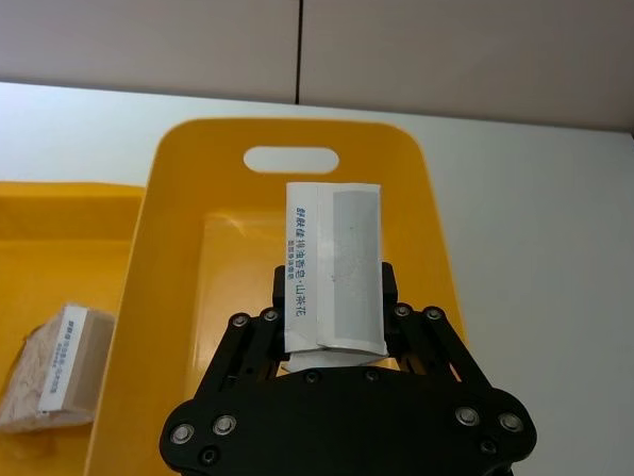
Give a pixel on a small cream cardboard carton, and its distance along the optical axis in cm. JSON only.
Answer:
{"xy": [335, 249], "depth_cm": 15.2}

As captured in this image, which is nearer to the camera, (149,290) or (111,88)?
(149,290)

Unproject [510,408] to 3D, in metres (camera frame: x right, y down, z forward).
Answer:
(0.052, 0.046, 0.112)

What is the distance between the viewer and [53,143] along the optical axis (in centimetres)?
46.5

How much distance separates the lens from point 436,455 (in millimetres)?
101

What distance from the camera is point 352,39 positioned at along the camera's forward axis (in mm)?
443

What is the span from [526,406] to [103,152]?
493 mm

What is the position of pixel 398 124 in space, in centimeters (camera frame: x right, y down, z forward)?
(9.7, -13.6, 50.0)

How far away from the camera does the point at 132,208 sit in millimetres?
340

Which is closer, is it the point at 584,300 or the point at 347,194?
the point at 347,194

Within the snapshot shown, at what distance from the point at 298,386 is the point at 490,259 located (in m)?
0.344

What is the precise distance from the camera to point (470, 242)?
1.385 feet

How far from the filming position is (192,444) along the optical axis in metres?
0.107

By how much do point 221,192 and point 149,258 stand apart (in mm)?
109

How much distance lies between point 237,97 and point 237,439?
488 mm

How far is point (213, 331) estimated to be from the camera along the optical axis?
0.352m

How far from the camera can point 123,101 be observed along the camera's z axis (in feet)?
1.684
